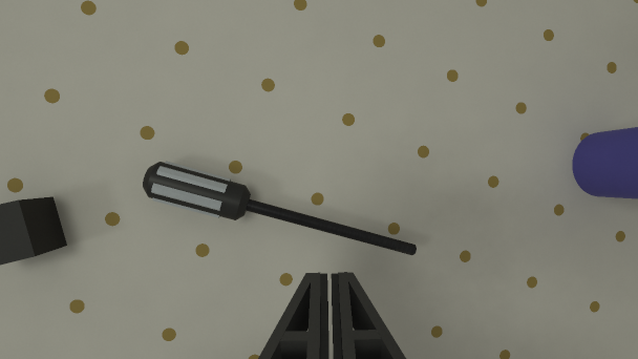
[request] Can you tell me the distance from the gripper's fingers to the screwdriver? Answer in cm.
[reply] 6.3
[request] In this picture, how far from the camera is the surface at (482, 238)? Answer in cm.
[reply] 18.5
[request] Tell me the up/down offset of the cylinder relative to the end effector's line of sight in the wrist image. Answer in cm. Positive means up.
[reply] 1.3
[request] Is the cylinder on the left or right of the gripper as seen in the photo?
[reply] right
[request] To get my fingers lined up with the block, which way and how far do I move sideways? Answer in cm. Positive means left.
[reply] 11.3
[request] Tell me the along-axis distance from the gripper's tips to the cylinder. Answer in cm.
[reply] 6.9
